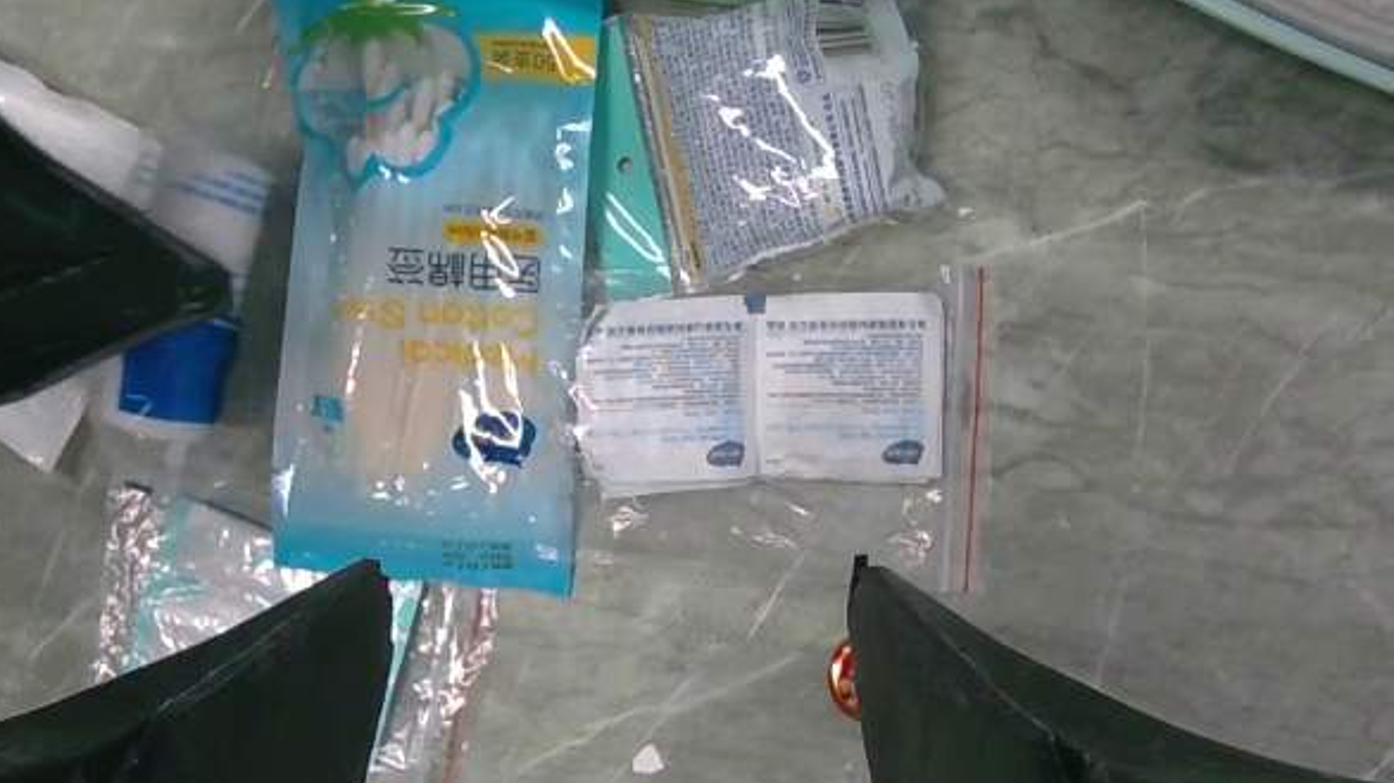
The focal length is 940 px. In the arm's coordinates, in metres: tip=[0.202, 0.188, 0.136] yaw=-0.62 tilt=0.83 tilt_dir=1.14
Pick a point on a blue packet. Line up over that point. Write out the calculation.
Blue packet: pixel (446, 91)
Where the gripper would land: (722, 506)
Gap right in the image ≈ -0.075 m
Gap up in the image ≈ 0.115 m
Image right, in the arm's axes = (cos(yaw), sin(yaw)) = (cos(-0.62), sin(-0.62)) = (0.814, -0.581)
Image up, in the arm's axes = (-sin(yaw), cos(yaw)) = (0.581, 0.814)
Move = gap right × image right + gap up × image up = -0.075 × (0.814, -0.581) + 0.115 × (0.581, 0.814) = (0.006, 0.137) m
Target = tip + move = (0.202, 0.188) + (0.006, 0.137) = (0.208, 0.325) m
Distance to move = √(0.006² + 0.137²) = 0.137 m
Lined up to begin with (within 0.02 m)? 0.137 ≥ 0.02, so no
